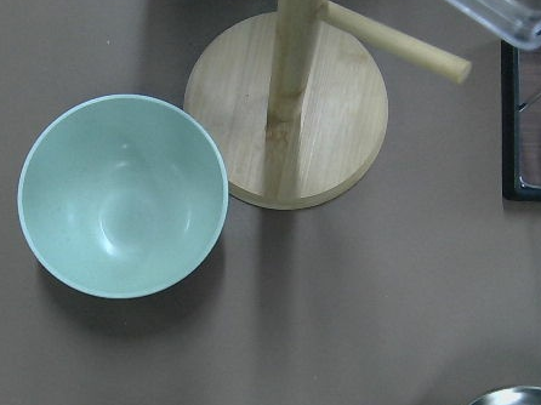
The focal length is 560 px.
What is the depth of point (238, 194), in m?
0.41
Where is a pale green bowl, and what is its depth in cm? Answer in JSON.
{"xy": [124, 187], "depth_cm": 40.8}
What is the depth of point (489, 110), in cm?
42.2
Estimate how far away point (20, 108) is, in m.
0.43
